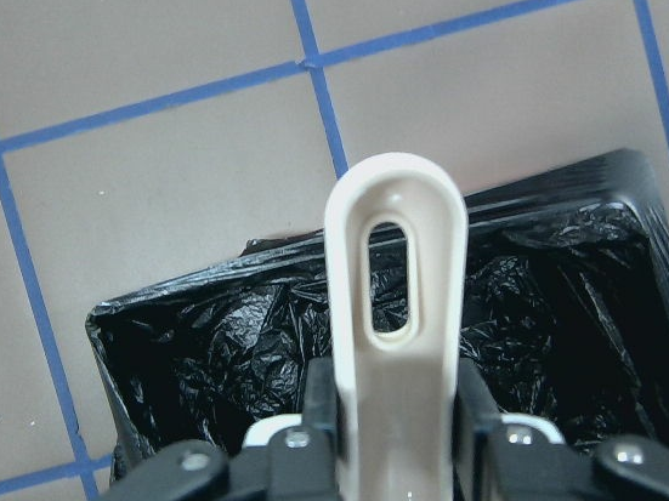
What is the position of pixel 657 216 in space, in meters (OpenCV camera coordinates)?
(0.188, -0.020, 0.325)

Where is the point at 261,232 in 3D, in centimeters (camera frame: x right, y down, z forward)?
(-5.3, -1.3, 41.3)

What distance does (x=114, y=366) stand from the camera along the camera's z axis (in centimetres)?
38.3

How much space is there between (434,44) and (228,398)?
286 millimetres

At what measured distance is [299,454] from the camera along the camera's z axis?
0.344 feet

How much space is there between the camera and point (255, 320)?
383 mm

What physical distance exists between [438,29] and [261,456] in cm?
36.6

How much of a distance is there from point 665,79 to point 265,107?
28.9 cm

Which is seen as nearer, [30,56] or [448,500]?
[448,500]

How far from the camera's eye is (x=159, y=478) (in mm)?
98

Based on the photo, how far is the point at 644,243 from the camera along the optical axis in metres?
0.323

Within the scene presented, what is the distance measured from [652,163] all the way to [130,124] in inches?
14.86

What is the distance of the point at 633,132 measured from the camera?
40.1 cm

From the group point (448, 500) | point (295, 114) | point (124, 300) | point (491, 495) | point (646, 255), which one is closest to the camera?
point (491, 495)

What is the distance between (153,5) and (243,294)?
0.217 metres

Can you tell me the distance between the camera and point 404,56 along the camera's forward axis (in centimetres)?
40.4

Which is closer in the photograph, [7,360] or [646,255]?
[646,255]

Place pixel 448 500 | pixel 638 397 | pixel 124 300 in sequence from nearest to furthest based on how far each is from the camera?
pixel 448 500
pixel 638 397
pixel 124 300

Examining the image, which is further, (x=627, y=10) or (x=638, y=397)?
(x=627, y=10)

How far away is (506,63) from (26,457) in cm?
45.4

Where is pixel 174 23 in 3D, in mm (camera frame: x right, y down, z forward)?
(-114, -162, 408)

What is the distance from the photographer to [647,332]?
0.336 meters

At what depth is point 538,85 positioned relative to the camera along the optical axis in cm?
40.2
